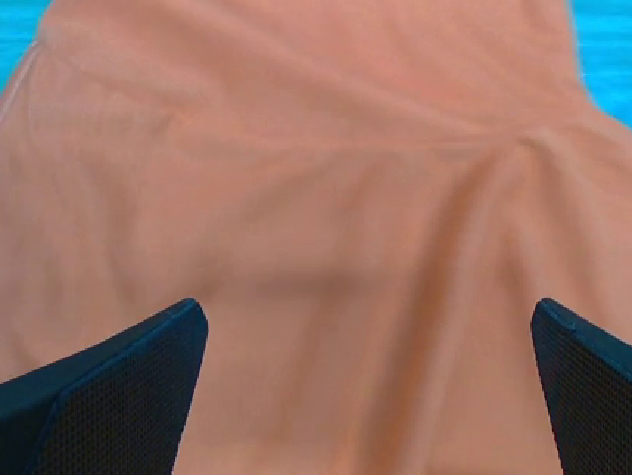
For the fingertips to be even with the fabric located at (335, 137), the arm must advance 3.8 inches.
Compared with the fingertips, the fabric located at (335, 137) sits off to the side by 0.6 inches left.
